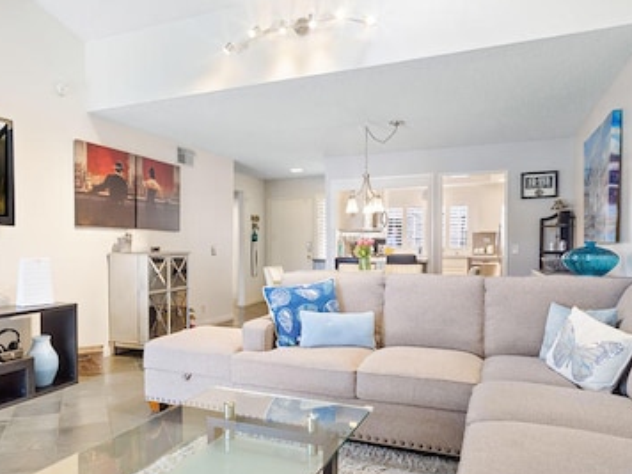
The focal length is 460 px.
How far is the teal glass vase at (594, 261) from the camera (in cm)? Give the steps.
Edges: (560, 257), (620, 260)
Physical span ≈ 35.7 cm
Apparent span = √((620 − 560)² + (260 − 257)²) = 60 px
Depth = focal length × physical span ÷ apparent span = 460 × 35.7 ÷ 60 = 273.7 cm
